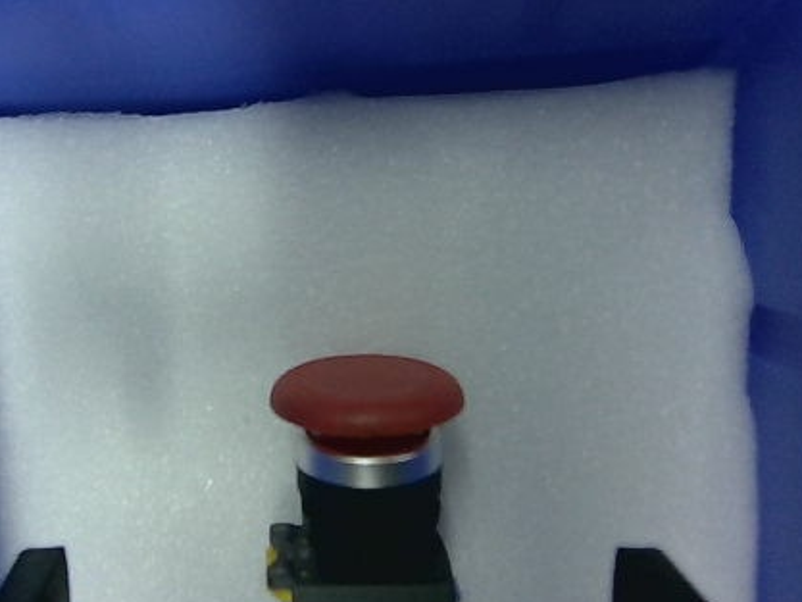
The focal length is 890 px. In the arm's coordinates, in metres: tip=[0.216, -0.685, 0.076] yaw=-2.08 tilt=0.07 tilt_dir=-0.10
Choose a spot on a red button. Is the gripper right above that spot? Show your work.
Red button: pixel (349, 397)
Where the gripper would land: (346, 538)
Error right in the picture ≈ 0.001 m
Error up in the picture ≈ 0.028 m
Picture right, in the arm's axes = (cos(yaw), sin(yaw)) = (cos(-2.08), sin(-2.08)) = (-0.487, -0.873)
Picture up, in the arm's axes = (-sin(yaw), cos(yaw)) = (0.873, -0.487)
Move = error right × picture right + error up × picture up = 0.001 × (-0.487, -0.873) + 0.028 × (0.873, -0.487) = (0.024, -0.015) m
New position = tip + move = (0.216, -0.685) + (0.024, -0.015) = (0.240, -0.700) m
Distance to move = √(0.024² + (-0.015)²) = 0.028 m
Lined up (within 0.02 m)? 0.028 ≥ 0.02, so no
